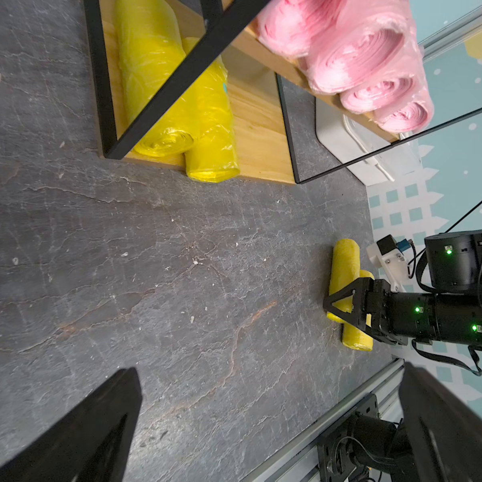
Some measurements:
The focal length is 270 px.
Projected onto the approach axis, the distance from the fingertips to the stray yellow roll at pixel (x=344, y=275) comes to 31.0 centimetres.
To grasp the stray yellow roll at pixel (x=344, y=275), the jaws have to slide right.
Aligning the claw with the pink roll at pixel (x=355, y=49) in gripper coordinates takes 5.5 centimetres right and 10.8 centimetres up.
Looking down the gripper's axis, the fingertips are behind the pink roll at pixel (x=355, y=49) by 13.3 centimetres.
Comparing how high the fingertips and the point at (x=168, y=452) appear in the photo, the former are higher.
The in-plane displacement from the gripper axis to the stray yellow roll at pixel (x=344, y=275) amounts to 13.1 centimetres right and 17.3 centimetres down.
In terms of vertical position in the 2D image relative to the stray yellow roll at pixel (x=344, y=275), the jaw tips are further down.
